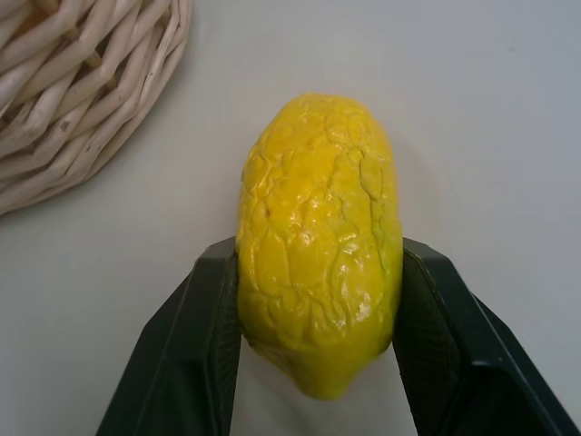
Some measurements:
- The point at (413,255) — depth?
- 7.6 centimeters
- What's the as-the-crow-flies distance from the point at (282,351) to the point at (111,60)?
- 10.1 centimeters
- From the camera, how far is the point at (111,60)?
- 11.1 centimeters
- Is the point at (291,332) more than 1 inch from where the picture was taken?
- yes
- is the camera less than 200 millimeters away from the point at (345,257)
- yes
